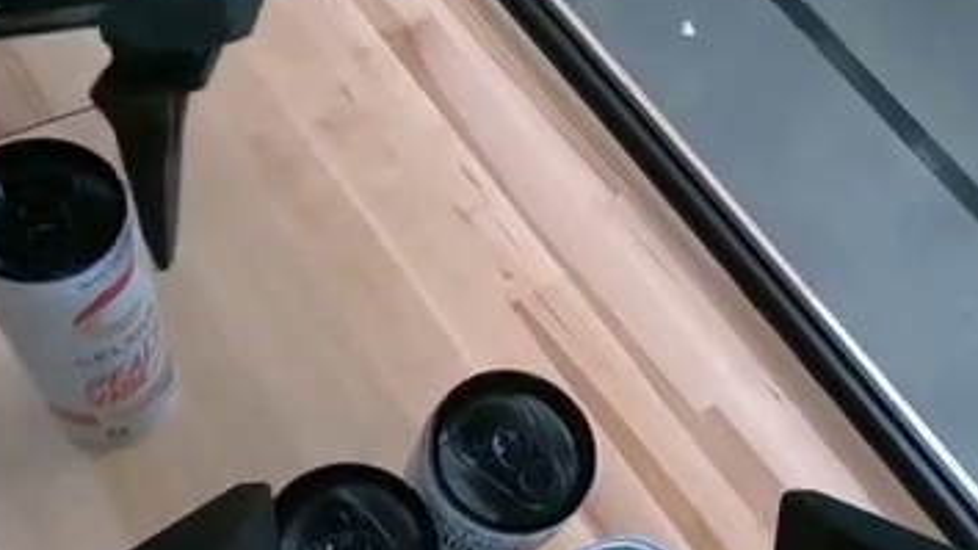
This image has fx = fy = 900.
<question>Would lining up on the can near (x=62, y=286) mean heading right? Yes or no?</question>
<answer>No</answer>
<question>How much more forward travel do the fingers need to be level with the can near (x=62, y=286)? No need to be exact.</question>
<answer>~18 cm</answer>
